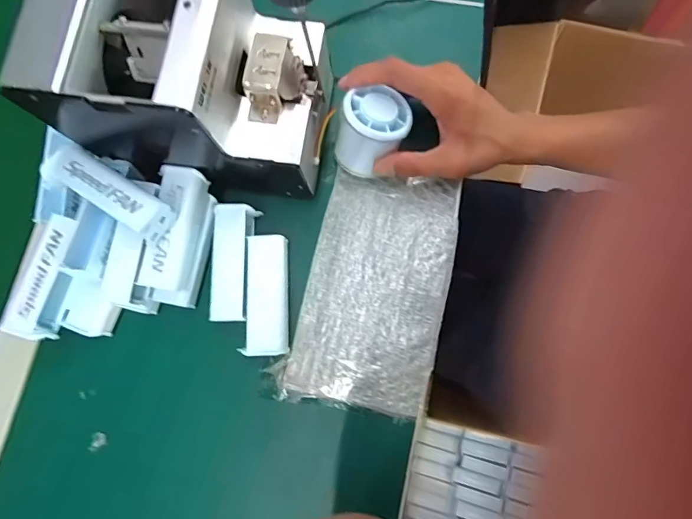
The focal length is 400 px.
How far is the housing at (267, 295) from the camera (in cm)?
35.7
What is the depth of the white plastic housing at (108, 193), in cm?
31.7
